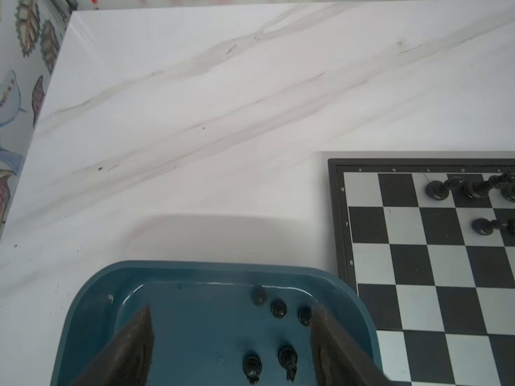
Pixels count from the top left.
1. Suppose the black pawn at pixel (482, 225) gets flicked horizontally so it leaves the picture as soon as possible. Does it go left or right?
right
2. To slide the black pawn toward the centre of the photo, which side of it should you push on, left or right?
right
